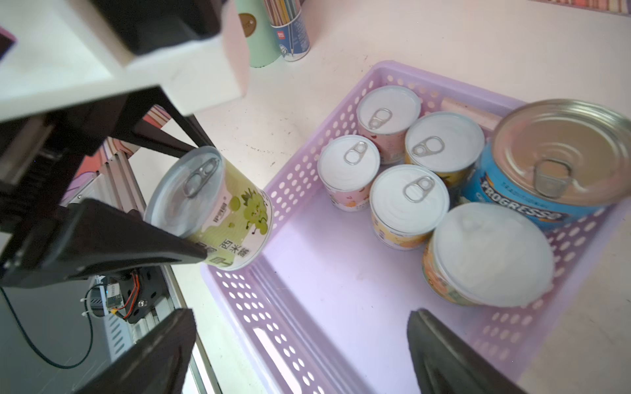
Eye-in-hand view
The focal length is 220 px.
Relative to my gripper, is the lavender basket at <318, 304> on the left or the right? right
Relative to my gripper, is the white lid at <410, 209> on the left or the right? right
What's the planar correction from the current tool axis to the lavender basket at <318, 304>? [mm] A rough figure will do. 16 mm to the right, 148 mm down
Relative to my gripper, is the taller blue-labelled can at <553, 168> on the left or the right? right
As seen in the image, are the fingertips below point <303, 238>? yes
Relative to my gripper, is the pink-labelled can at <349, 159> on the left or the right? right
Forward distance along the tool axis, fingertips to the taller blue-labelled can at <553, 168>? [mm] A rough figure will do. ~95 mm
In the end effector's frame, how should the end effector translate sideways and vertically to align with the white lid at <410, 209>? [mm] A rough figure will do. 108 mm to the right, 26 mm down
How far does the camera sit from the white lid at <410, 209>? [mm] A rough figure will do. ~229 mm
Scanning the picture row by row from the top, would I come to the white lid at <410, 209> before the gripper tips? yes
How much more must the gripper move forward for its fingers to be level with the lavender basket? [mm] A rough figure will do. ~128 mm
